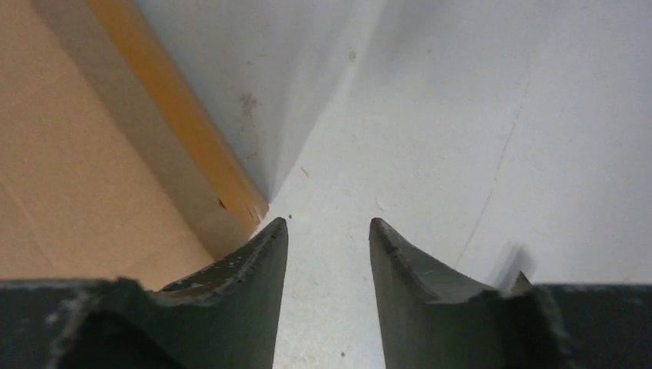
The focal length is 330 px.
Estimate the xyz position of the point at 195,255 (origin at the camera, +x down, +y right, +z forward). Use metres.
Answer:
(0.026, -0.049, 0.124)

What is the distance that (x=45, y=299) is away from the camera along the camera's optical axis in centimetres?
3.5

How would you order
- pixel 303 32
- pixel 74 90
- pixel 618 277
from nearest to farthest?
pixel 74 90 → pixel 303 32 → pixel 618 277

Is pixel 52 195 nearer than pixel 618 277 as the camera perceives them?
Yes

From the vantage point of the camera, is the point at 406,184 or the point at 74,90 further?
the point at 406,184

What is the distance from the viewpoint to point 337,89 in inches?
8.18

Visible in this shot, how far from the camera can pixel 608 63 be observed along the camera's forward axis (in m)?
0.20

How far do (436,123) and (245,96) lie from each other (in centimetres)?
12.2

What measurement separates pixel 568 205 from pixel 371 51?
0.17 meters

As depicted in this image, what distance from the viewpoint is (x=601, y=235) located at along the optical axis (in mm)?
222

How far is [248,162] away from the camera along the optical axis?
21.7cm

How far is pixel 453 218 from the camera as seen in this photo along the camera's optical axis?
0.22 metres

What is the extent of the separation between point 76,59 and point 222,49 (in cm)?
10.2

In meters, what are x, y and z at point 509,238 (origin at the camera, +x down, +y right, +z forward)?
(0.036, 0.125, 0.223)

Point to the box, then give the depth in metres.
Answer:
(76, 153), 0.117 metres

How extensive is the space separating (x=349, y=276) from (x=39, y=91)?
19.0cm

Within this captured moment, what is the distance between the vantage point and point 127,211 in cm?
12.0

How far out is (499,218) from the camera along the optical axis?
221mm
